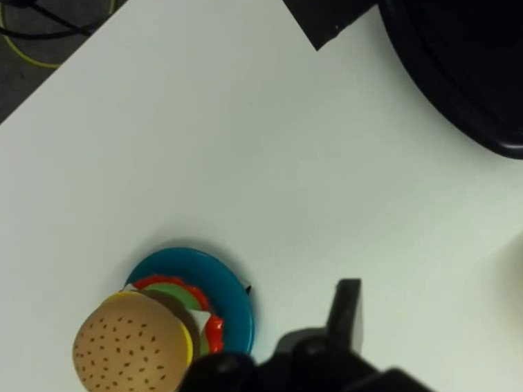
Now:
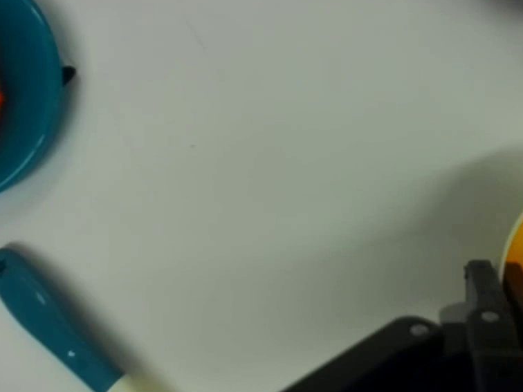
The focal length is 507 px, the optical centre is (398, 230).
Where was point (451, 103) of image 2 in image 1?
[477, 226]
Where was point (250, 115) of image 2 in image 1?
[357, 276]
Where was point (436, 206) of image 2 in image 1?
[492, 293]
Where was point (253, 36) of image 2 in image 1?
[341, 228]
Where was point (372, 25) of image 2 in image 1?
[410, 195]
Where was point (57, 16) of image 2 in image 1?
[227, 256]
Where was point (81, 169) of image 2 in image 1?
[275, 339]
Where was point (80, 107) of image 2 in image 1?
[260, 304]
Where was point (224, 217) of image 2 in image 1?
[366, 340]
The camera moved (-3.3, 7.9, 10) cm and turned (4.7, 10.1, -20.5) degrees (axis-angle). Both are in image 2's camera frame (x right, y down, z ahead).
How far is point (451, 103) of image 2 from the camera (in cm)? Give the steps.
In image 1: (477, 226)
Lens distortion: small
With the camera's turn undone = (477, 226) rotated by (-4.7, -10.1, 20.5) degrees = (378, 279)
Disparity in y = 279 − 103 = 176 px
Pixels from centre = 279 − 230 = 49 px
Depth = (focal length × move down − pixels from centre × move ahead) ÷ disparity = (507 × 7.9 − 49 × 10) ÷ 176 = (4005.3 − 490) ÷ 176 = 3515.3 ÷ 176 = 20.0 cm
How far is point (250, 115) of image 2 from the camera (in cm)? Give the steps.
In image 1: (357, 276)
Lens distortion: small
With the camera's turn undone = (357, 276) rotated by (-4.7, -10.1, 20.5) degrees = (244, 285)
Disparity in y = 285 − 115 = 170 px
Pixels from centre = 285 − 230 = 55 px
Depth = (focal length × move down − pixels from centre × move ahead) ÷ disparity = (507 × 7.9 − 55 × 10) ÷ 170 = (4005.3 − 550) ÷ 170 = 3455.3 ÷ 170 = 20.3 cm
